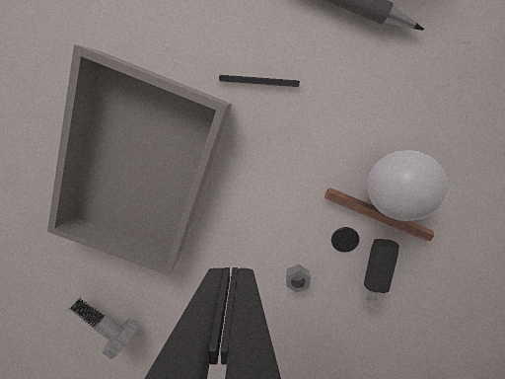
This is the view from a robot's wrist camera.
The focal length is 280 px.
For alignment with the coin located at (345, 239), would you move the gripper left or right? right
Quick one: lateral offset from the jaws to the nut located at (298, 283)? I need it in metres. right: 0.040 metres
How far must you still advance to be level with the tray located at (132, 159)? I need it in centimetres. roughly 8.6 centimetres
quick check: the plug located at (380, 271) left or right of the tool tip right
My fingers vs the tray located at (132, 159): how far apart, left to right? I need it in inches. left: 2.8 inches
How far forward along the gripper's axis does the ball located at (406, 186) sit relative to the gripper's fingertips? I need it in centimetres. roughly 4.4 centimetres
